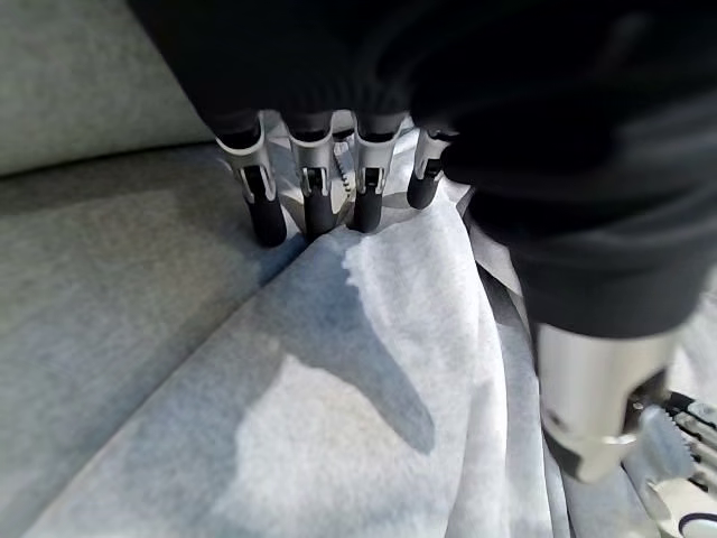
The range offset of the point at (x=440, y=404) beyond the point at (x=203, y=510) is 56 millimeters.
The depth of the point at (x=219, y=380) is 111 millimeters.
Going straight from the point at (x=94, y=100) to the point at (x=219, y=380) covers 89 millimeters.
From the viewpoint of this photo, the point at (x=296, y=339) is 133 millimeters away.
